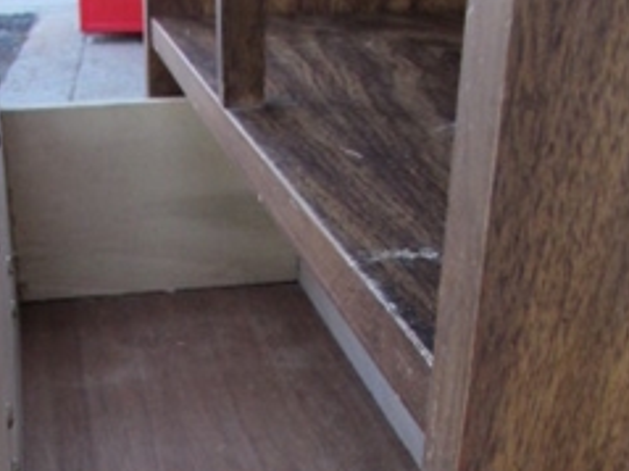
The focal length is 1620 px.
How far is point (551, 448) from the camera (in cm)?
73.8
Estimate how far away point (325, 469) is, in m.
1.314
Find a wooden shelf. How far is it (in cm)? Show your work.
Position in the image: (348, 161)
Edge pixels: (290, 19), (422, 419)
Span in pixels = √((422 - 290)² + (419 - 19)²) = 421 px
True span ≈ 26.7 cm
Distance from the camera = focal length · true span / span in pixels = 1620 · 26.7 / 421 = 102.7 cm
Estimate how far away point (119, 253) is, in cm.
163.5
